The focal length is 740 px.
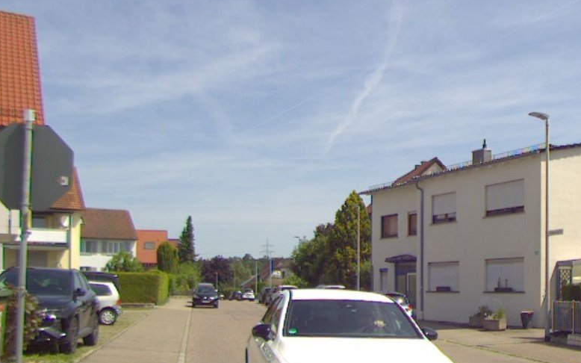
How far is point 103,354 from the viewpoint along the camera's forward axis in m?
14.5

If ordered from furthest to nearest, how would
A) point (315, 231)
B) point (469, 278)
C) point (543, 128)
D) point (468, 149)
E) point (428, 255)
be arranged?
point (315, 231)
point (468, 149)
point (428, 255)
point (469, 278)
point (543, 128)

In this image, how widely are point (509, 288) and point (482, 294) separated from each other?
70.4 inches

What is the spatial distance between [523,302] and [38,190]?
21.5 meters

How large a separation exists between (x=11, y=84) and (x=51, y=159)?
68.8 ft

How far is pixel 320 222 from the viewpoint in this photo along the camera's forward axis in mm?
63023

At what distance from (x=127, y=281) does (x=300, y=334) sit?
42.1 meters

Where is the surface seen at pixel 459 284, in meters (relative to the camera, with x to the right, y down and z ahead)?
(7.09, 4.14, 30.15)

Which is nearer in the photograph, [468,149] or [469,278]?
[469,278]

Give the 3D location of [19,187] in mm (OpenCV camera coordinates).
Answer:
(-2834, 95, 8602)

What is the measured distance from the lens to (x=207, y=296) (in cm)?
5003

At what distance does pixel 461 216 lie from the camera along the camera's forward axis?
3038 centimetres

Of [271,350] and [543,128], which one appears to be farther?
[543,128]

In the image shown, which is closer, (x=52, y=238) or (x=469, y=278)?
(x=469, y=278)

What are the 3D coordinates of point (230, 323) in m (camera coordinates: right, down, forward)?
(-2.18, 5.05, 27.68)

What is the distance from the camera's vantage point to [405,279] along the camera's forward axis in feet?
128

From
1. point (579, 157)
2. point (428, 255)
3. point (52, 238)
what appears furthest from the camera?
point (52, 238)

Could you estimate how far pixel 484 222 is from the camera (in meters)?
28.9

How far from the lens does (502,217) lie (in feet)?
91.5

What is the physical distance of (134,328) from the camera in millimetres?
22628

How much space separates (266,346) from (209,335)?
14.9 meters

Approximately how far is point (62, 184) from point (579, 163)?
23.0m

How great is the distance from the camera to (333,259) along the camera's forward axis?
1936 inches
